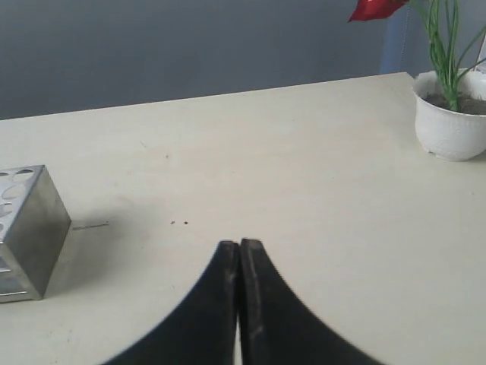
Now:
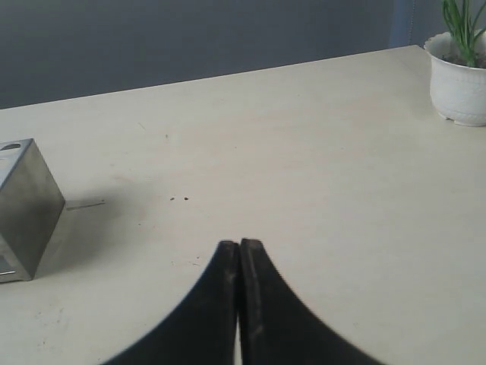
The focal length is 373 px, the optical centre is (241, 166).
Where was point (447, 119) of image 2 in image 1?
[430, 152]
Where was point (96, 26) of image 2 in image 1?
[98, 35]
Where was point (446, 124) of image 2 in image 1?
[428, 157]
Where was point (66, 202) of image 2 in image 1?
[72, 222]
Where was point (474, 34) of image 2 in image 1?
[458, 74]
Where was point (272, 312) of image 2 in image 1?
on the gripper
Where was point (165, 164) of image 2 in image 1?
[166, 186]
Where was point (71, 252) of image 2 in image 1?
[78, 272]
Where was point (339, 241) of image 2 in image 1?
[326, 271]
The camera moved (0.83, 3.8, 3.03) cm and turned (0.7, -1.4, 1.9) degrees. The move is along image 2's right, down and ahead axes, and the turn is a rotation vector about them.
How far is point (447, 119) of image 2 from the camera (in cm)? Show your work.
Match in image 1: (430, 152)
Lens distortion: small
With the camera's turn undone = (430, 152) rotated by (-0.7, 1.4, -1.9) degrees = (441, 150)
Disparity in y = 150 - 119 = 31 px
Pixels from centre = 150 - 166 = -16 px
Depth = (focal length × move down - pixels from centre × move ahead) / disparity = (373 × 3.8 - (-16) × 3.03) / 31 = (1417.4 - (-48.48)) / 31 = 1465.88 / 31 = 47.3 cm
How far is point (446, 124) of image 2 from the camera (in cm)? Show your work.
Match in image 1: (428, 157)
Lens distortion: small
With the camera's turn undone = (428, 157) rotated by (-0.7, 1.4, -1.9) degrees = (439, 155)
Disparity in y = 155 - 124 = 31 px
Pixels from centre = 155 - 166 = -11 px
Depth = (focal length × move down - pixels from centre × move ahead) / disparity = (373 × 3.8 - (-11) × 3.03) / 31 = (1417.4 - (-33.33)) / 31 = 1450.73 / 31 = 46.8 cm
